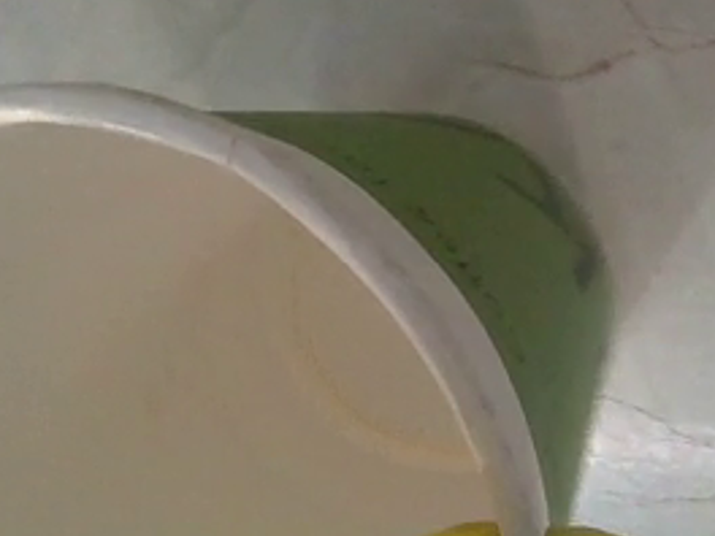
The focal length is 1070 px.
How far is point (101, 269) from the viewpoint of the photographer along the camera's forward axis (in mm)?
145

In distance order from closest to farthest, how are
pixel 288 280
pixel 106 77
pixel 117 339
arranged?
pixel 117 339
pixel 288 280
pixel 106 77

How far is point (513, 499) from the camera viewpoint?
0.084 m

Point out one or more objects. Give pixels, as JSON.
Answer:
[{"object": "cup wall", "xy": [472, 231]}]

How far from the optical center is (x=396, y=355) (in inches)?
7.11

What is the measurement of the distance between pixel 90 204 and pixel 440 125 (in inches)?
2.67

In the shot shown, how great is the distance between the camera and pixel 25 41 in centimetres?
21.9

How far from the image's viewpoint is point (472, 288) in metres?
0.093

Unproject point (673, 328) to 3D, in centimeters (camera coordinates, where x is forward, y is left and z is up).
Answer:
(18.8, -5.7, -1.1)

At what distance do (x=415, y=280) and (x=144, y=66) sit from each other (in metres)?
0.141

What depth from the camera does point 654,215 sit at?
18.4cm

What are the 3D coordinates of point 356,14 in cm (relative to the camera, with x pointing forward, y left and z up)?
(19.3, 0.0, 4.6)

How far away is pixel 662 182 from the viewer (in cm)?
18.2

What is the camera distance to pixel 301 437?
0.579 ft

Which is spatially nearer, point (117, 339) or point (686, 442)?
point (117, 339)

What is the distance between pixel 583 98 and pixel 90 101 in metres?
0.111

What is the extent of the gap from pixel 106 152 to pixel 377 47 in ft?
0.259

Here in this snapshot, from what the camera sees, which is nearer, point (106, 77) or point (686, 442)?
point (686, 442)
